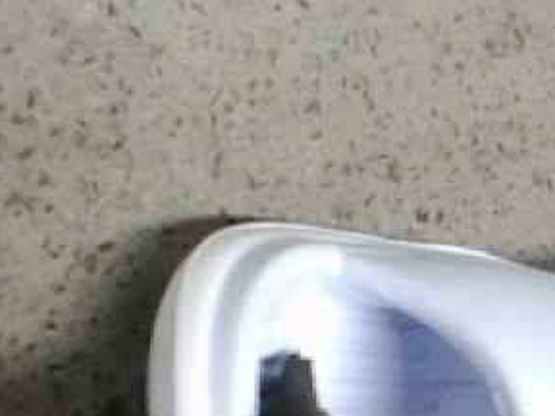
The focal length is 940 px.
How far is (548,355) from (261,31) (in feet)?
0.227

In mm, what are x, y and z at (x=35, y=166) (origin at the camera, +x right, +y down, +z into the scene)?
(-32, -6, 124)

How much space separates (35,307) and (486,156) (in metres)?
0.091

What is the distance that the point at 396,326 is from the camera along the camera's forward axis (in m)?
0.155

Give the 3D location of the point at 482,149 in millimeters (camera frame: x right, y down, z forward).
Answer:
(37, -11, 176)

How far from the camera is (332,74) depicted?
157mm

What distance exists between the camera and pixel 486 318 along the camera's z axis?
15.2 cm

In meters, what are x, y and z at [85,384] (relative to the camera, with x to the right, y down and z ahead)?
(-0.026, 0.024, 0.124)

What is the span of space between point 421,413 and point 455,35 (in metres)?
0.068

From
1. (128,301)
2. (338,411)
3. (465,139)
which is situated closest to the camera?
(128,301)

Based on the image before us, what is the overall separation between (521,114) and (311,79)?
0.050 metres

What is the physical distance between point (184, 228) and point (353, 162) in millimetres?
35

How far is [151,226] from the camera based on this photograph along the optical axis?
0.133 metres

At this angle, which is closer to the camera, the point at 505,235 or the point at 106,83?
the point at 106,83

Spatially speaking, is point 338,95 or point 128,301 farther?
point 338,95

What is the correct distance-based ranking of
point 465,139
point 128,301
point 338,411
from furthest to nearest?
point 465,139 → point 338,411 → point 128,301

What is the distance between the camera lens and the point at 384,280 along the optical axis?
0.150 m

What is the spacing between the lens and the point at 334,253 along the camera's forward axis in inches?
5.80

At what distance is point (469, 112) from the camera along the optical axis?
17.5cm

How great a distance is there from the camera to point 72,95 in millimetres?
129

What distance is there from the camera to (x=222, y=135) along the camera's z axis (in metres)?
0.142

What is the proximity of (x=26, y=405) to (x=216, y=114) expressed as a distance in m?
0.051

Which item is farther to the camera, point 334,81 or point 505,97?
point 505,97
